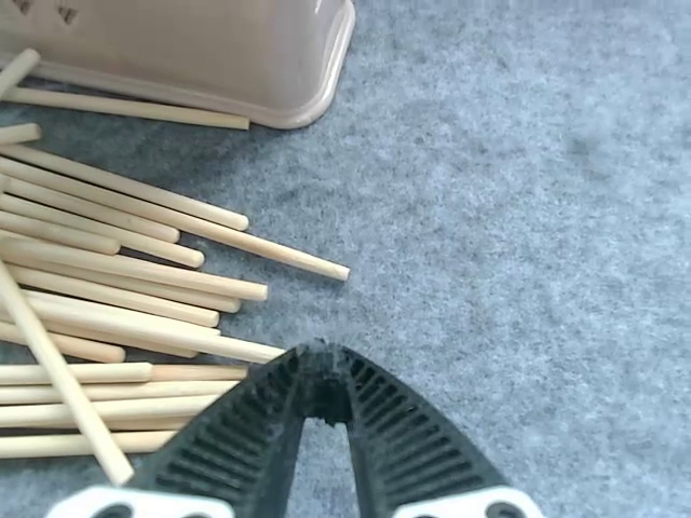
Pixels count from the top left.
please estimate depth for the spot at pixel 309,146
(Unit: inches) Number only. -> 7.2
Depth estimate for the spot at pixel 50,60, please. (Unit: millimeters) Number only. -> 180
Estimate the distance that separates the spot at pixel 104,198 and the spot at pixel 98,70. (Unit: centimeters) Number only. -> 5.1
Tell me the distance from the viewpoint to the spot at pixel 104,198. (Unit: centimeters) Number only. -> 16.7
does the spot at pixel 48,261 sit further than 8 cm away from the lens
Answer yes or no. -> yes
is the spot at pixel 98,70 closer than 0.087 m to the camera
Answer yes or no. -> no
